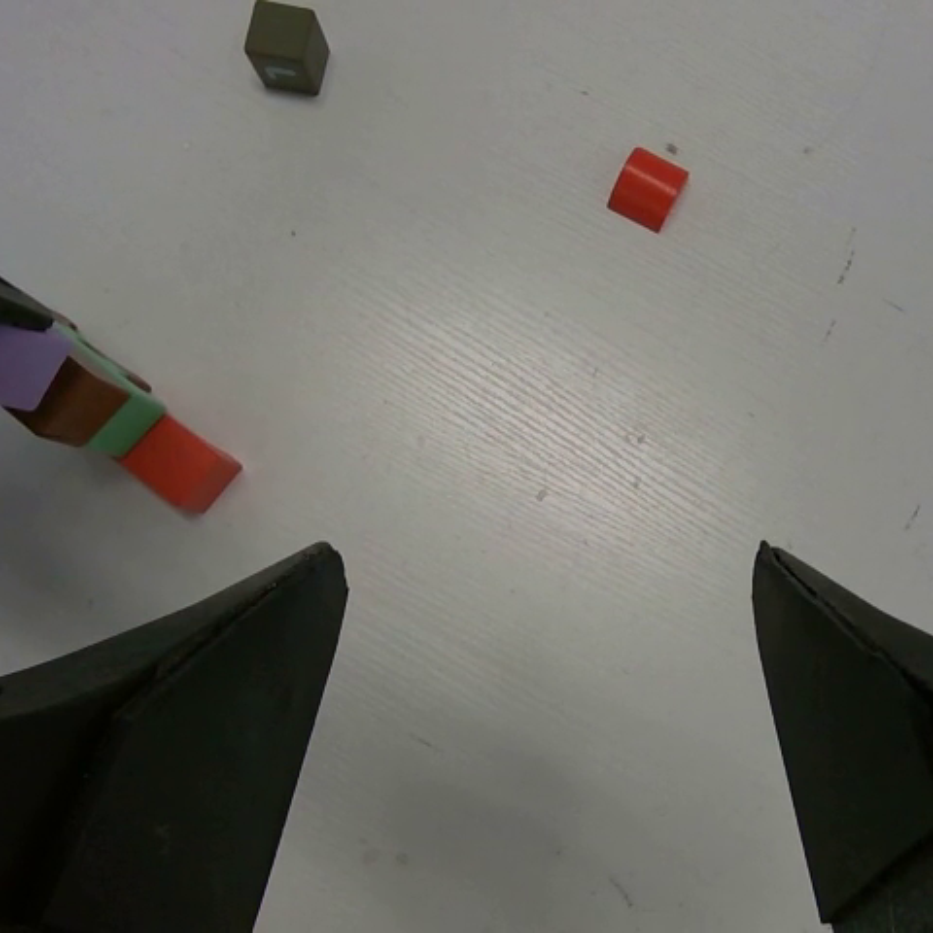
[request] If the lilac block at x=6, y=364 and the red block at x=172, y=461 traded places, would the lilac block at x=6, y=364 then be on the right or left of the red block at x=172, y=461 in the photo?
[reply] right
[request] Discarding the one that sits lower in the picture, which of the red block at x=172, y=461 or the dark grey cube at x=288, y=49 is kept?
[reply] the dark grey cube
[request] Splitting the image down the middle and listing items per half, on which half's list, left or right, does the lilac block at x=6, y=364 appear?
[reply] left
